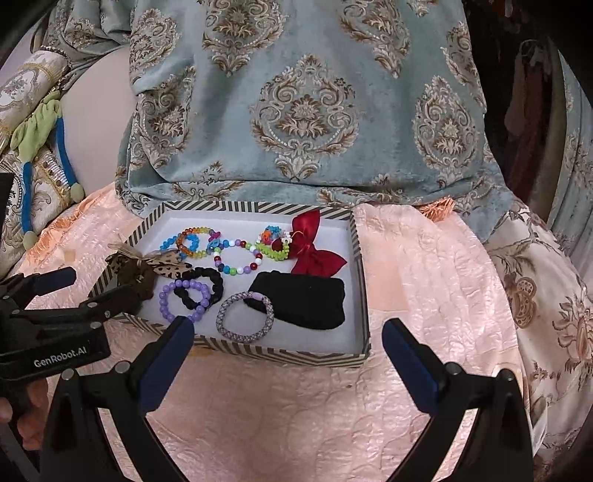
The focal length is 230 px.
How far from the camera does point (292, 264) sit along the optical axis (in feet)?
0.972

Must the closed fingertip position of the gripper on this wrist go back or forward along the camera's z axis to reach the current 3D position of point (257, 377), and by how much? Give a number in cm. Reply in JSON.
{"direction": "forward", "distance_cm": 5.9}

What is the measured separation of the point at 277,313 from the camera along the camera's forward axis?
226 millimetres

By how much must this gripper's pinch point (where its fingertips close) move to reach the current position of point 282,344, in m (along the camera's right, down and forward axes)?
(-0.005, 0.054, 0.084)

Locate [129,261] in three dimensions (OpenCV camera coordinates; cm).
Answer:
(-22.0, 1.1, 26.5)

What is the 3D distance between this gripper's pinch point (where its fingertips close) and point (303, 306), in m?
0.093

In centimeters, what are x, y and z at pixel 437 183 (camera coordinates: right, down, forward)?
(31.5, -14.6, 38.2)

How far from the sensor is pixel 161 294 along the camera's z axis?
24.6 centimetres

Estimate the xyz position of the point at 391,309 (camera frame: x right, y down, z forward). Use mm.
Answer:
(122, 66, 240)

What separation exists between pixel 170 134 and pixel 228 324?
0.448 metres

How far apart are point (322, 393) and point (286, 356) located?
5.0 cm

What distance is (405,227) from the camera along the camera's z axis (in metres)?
0.318

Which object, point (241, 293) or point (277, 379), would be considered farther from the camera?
point (241, 293)

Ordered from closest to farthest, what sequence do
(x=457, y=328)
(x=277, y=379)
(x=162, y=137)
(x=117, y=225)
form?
1. (x=277, y=379)
2. (x=457, y=328)
3. (x=117, y=225)
4. (x=162, y=137)

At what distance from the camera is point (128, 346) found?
198 millimetres

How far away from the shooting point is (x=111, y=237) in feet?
1.099

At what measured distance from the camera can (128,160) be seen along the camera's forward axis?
42.9 centimetres

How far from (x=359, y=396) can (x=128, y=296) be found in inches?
8.35

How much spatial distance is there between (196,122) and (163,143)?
0.349ft

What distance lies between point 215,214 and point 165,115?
0.995 ft

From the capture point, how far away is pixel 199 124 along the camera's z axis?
383 mm

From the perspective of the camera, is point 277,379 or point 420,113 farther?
point 420,113

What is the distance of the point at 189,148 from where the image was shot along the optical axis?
42.1 centimetres

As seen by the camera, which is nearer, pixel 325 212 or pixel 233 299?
pixel 233 299

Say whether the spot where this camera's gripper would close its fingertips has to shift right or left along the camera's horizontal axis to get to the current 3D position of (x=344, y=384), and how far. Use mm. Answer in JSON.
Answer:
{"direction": "right", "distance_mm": 52}

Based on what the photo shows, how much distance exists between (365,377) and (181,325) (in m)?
0.173

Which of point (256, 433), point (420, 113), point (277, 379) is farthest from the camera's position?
point (420, 113)
